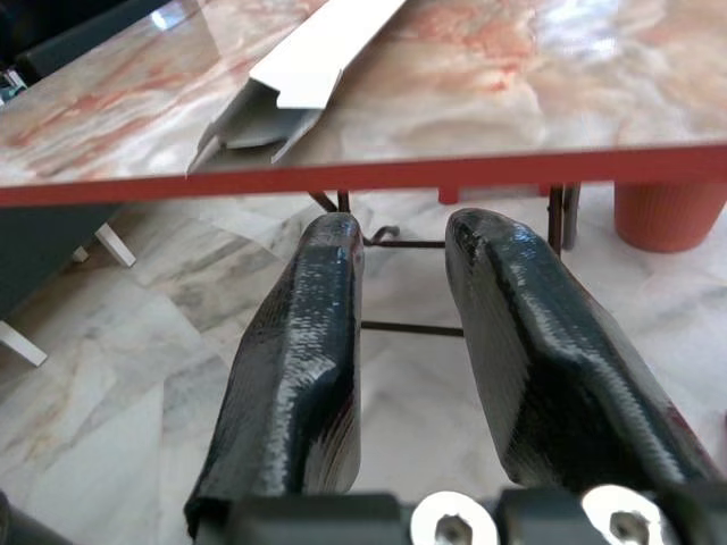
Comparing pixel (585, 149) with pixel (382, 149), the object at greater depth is pixel (382, 149).
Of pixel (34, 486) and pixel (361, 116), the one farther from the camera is pixel (34, 486).
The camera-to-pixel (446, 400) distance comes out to 90.8 centimeters.
